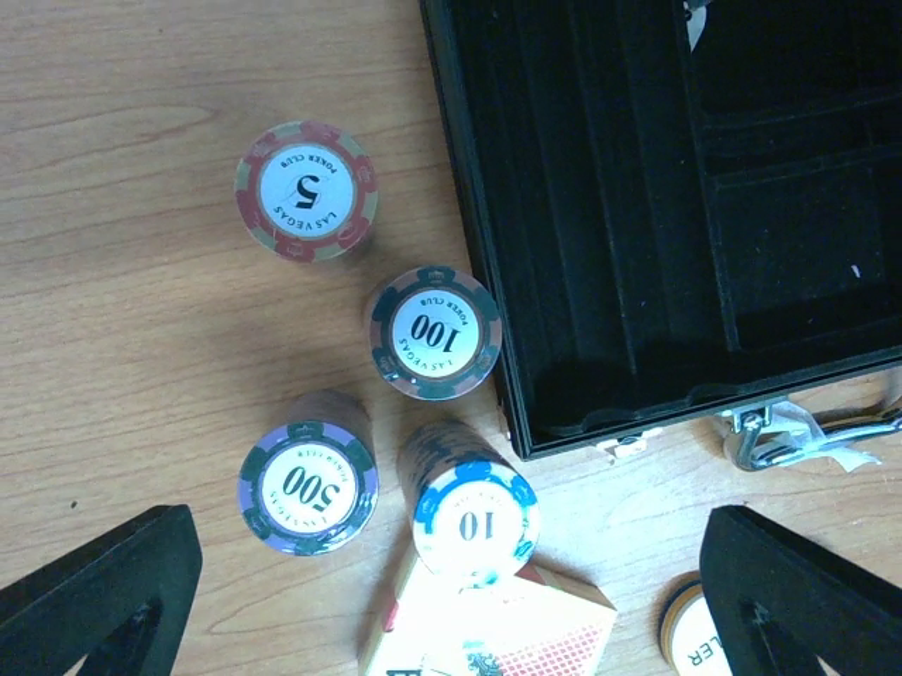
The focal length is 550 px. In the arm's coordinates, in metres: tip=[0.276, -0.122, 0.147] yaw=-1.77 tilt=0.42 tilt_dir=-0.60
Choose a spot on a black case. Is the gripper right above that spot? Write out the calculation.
Black case: at (684, 214)
Going straight down, the gripper lands at: (392, 408)
Gap right in the picture ≈ 0.120 m
Gap up in the picture ≈ 0.079 m
Picture right, in the arm's axes = (cos(yaw), sin(yaw)) = (cos(-1.77), sin(-1.77)) = (-0.198, -0.980)
Picture up, in the arm's axes = (-sin(yaw), cos(yaw)) = (0.980, -0.198)
Move = gap right * picture right + gap up * picture up = 0.120 * (-0.198, -0.980) + 0.079 * (0.980, -0.198) = (0.054, -0.133) m
Goal = tip + move = (0.276, -0.122) + (0.054, -0.133) = (0.330, -0.255) m
Distance to move = sqrt(0.054^2 + (-0.133)^2) = 0.144 m
Lined up (within 0.02 m)? 0.144 >= 0.02, so no
